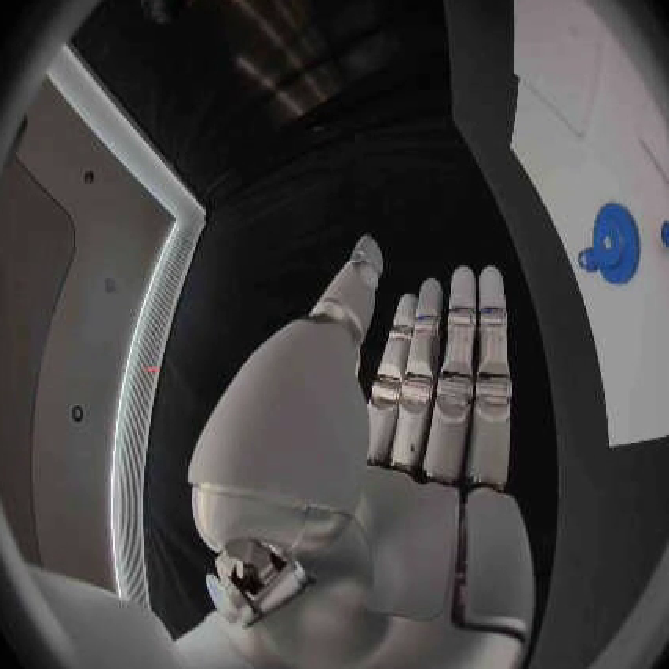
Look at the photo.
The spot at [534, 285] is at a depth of 24.7 cm.
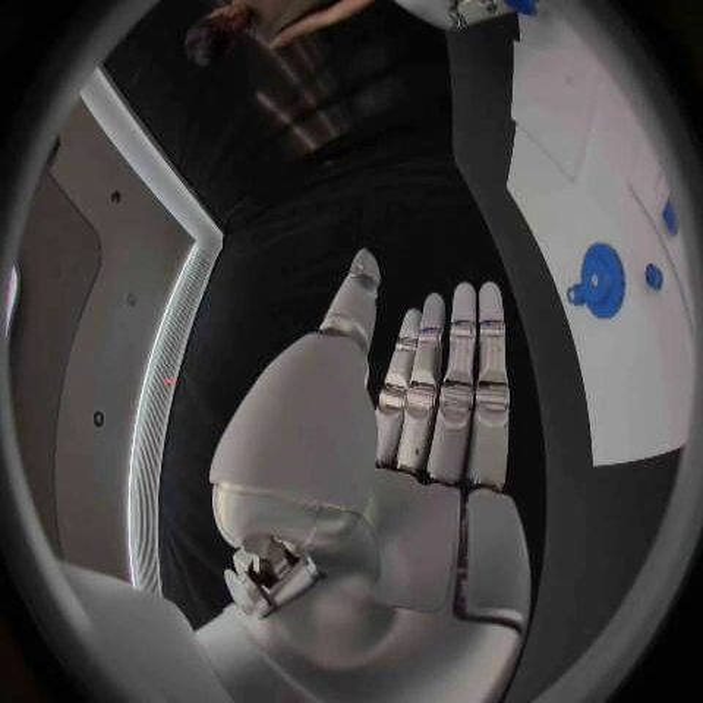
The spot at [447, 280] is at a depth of 61.0 cm.
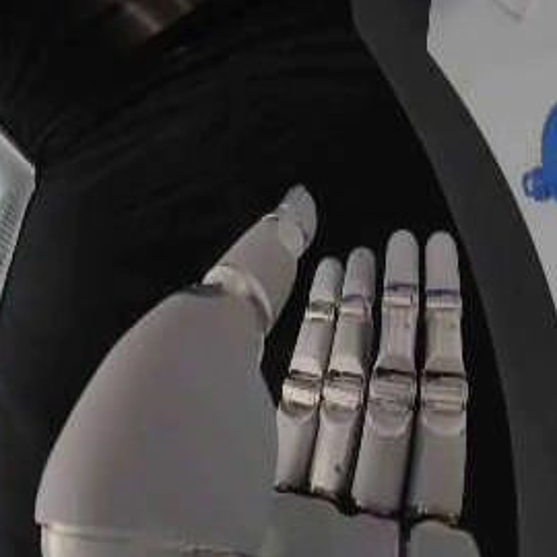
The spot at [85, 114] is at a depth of 112.2 cm.
